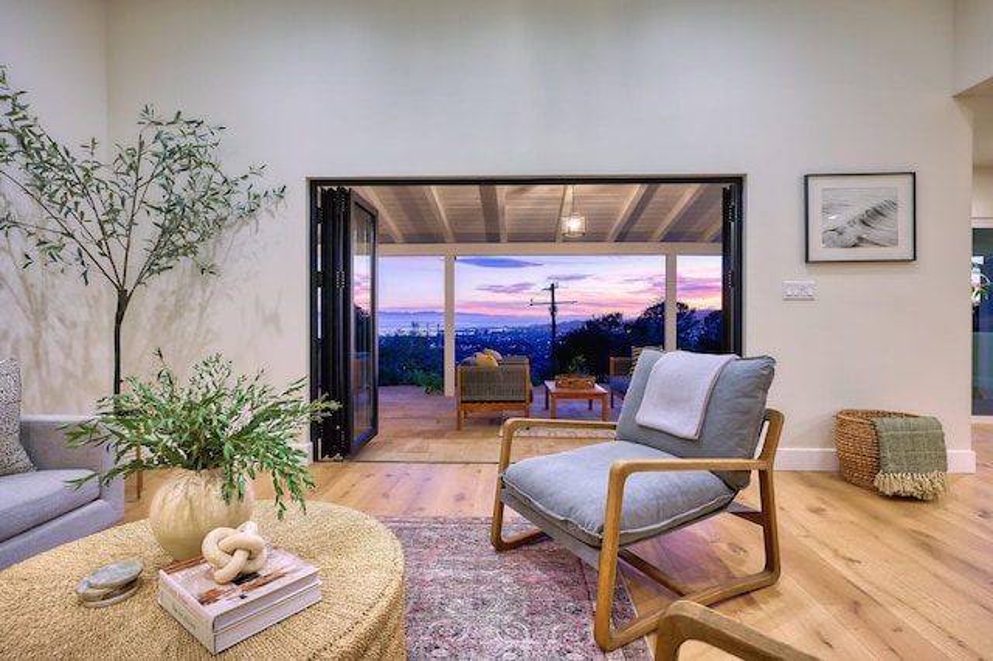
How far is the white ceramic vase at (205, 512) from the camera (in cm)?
106.0
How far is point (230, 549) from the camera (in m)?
0.95
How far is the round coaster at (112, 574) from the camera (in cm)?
97.5
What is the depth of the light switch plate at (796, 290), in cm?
302.1
